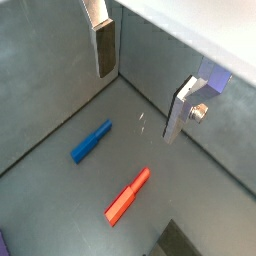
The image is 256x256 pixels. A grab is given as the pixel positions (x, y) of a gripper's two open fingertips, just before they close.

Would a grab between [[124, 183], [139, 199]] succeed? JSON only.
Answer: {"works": true}

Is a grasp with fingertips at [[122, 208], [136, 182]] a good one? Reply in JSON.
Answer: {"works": false, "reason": "too_narrow"}

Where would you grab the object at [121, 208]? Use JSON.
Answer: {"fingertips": [[121, 183], [137, 207]]}

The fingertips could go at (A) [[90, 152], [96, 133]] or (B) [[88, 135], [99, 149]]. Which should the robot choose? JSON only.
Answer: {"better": "B", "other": "too_narrow"}

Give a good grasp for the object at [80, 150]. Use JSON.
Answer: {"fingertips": [[85, 131], [100, 156]]}

